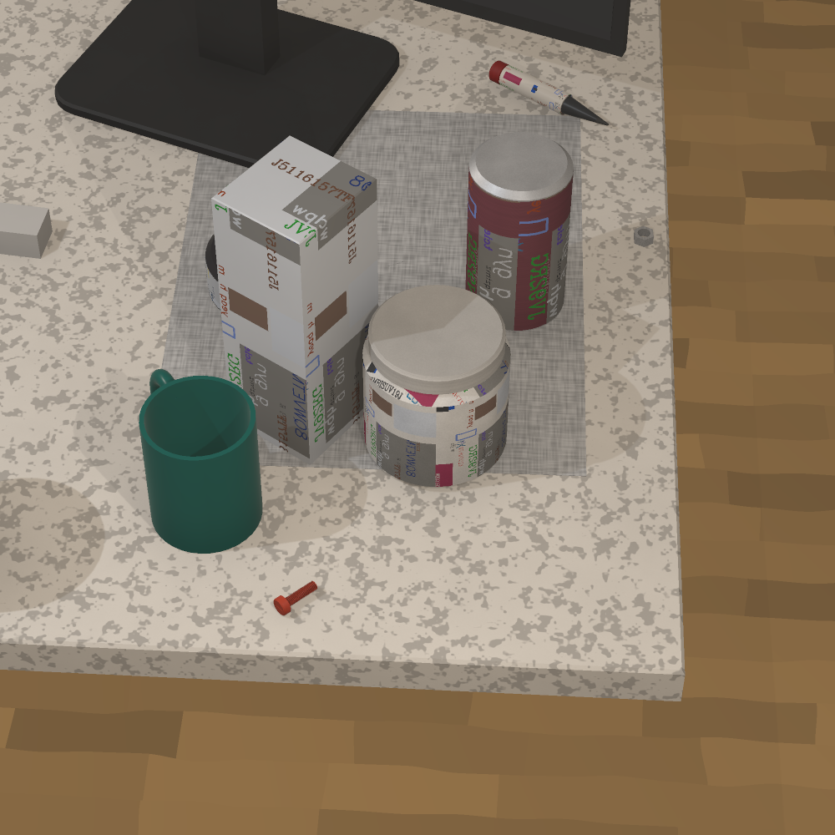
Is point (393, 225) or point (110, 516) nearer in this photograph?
point (110, 516)

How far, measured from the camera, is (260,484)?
4.276 ft

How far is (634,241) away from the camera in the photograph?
1494 mm

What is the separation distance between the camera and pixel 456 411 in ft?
4.21

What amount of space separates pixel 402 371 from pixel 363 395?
6.6cm

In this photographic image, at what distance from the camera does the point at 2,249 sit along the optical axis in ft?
4.86

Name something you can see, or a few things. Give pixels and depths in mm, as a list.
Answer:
- mug (207, 485): 1257 mm
- bolt (293, 598): 1268 mm

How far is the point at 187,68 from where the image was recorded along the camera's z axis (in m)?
1.61

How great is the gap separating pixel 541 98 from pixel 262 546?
45.8 centimetres

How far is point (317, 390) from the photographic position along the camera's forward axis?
1.31 m

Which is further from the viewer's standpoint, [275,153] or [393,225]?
[393,225]

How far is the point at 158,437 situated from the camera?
1.30 metres

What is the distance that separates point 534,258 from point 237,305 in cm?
20.6

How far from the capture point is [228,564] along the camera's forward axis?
4.251 feet

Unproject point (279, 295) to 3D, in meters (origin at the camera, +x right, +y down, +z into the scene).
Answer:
(-0.080, -0.071, 1.258)

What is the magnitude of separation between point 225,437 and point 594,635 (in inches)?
10.04

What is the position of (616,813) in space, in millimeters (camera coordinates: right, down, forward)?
(181, 360, 1966)

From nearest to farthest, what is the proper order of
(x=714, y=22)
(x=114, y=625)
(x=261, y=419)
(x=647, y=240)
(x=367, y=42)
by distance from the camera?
(x=114, y=625) < (x=261, y=419) < (x=647, y=240) < (x=367, y=42) < (x=714, y=22)
